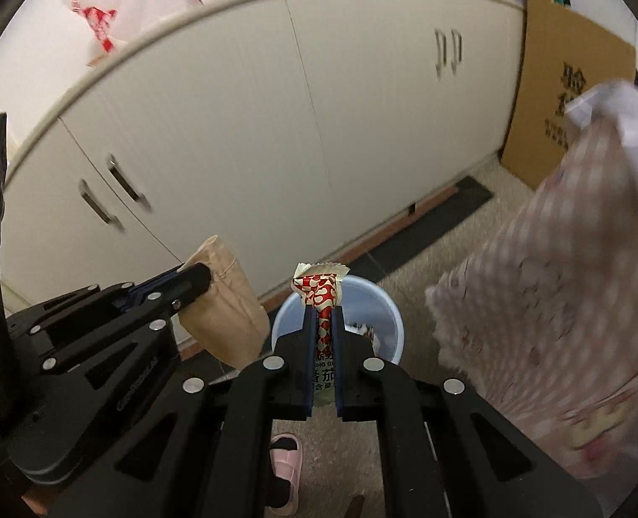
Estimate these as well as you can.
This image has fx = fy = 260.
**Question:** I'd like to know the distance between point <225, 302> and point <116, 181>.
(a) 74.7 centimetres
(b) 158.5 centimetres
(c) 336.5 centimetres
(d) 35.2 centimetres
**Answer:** (d)

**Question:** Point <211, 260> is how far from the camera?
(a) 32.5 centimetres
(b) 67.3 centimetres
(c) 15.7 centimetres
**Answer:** (c)

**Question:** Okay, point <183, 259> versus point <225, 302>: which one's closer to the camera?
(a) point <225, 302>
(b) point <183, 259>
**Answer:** (a)

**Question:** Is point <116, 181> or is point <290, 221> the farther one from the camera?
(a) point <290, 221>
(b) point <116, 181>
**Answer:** (a)

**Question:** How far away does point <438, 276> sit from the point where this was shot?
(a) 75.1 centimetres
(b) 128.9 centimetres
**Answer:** (a)

